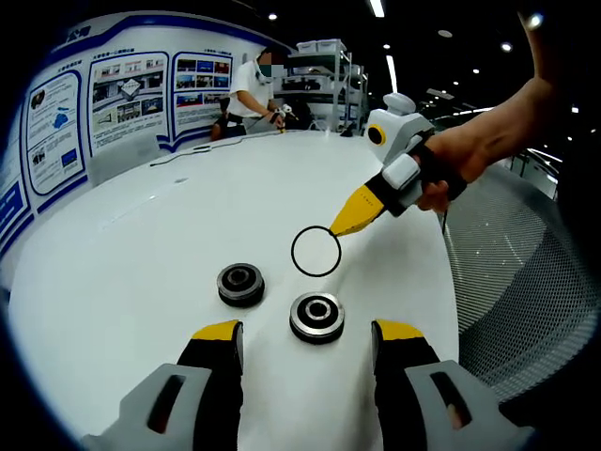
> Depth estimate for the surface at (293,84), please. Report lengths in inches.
Approximately 83.3in.
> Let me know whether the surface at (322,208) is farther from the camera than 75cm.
Nope.
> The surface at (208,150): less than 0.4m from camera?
Nope.
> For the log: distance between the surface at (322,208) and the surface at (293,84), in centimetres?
Approximately 261.8cm.
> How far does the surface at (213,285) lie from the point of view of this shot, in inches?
Approximately 7.1in.
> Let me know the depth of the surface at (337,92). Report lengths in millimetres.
Approximately 1979mm.
